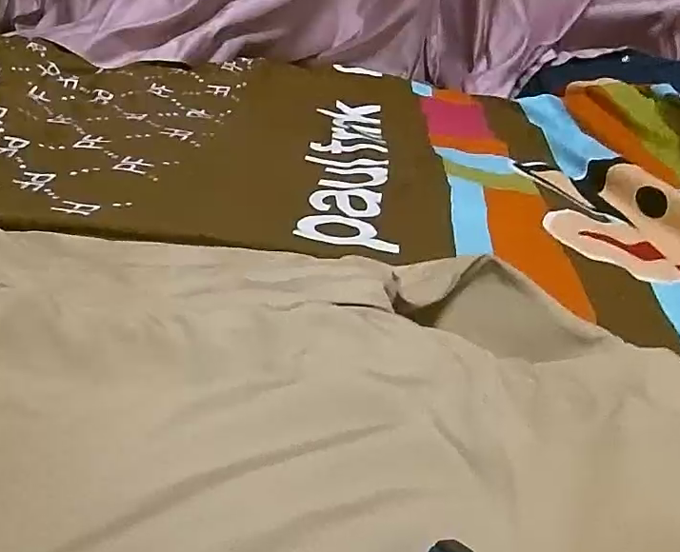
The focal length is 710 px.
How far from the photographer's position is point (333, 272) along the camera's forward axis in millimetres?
256

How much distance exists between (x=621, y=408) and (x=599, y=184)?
51.7 cm

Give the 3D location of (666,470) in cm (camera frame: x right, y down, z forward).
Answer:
(11.4, 6.1, 21.9)

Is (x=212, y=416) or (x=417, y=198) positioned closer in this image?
(x=212, y=416)

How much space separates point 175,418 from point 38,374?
2.10 inches

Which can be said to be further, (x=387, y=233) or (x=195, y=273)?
(x=387, y=233)

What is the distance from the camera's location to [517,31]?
46.31 inches

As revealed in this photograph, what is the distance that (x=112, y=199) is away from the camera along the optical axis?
1.469 feet

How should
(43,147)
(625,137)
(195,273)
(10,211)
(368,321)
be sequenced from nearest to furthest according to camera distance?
(368,321)
(195,273)
(10,211)
(43,147)
(625,137)

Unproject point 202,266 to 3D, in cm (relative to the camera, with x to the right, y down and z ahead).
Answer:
(-5.0, -0.4, 26.0)

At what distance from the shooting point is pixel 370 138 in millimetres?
677

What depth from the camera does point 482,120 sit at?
0.86 meters

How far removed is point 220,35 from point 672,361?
77.3 centimetres

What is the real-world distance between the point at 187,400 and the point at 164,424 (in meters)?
0.01

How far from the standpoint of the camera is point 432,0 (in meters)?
1.16

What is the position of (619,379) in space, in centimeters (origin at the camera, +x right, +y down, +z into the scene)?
(11.8, 3.9, 27.9)

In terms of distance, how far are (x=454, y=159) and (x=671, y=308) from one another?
0.938 ft

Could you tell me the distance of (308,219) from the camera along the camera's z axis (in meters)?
0.48

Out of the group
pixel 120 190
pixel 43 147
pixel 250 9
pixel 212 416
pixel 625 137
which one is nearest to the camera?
pixel 212 416

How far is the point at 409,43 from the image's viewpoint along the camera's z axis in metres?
1.18

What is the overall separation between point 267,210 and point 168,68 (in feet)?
1.44

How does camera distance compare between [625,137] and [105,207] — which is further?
[625,137]

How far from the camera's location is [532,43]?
117.8 cm
